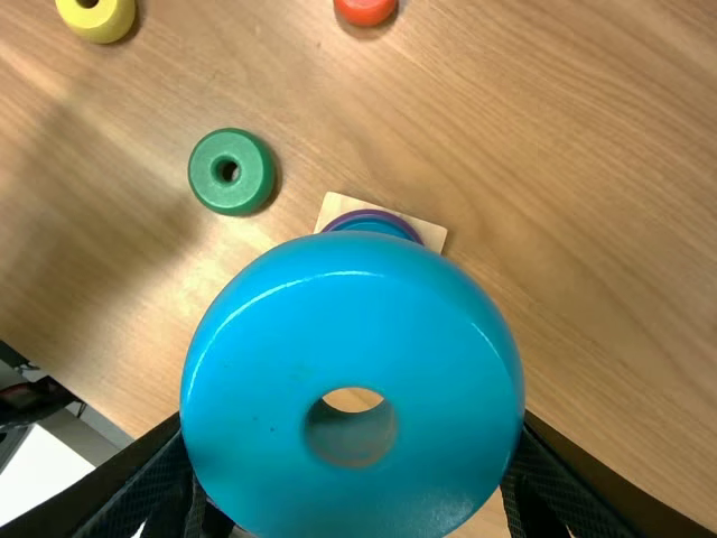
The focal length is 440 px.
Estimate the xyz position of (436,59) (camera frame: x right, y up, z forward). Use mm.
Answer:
(58, 143, 293)

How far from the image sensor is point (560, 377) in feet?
1.01

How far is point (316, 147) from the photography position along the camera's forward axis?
0.992ft

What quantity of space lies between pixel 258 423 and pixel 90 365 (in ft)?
1.03

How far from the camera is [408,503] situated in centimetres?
7.9

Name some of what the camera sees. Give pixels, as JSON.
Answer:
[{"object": "light blue ring", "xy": [448, 348]}]

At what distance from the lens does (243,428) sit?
0.242 ft

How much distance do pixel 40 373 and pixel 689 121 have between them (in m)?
0.51

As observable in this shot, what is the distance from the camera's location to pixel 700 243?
0.969 feet

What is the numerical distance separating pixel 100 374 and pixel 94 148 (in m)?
0.17

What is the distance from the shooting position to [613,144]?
0.29 meters

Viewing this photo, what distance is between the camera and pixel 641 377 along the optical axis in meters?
0.30

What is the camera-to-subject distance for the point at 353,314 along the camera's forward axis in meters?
0.07

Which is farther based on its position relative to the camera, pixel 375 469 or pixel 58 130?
pixel 58 130

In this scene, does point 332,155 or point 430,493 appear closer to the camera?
point 430,493

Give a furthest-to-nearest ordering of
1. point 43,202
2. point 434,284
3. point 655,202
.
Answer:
1. point 43,202
2. point 655,202
3. point 434,284

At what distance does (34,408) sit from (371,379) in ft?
1.22

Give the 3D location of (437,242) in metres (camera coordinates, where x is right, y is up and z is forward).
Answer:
(0.056, 0.019, 0.284)
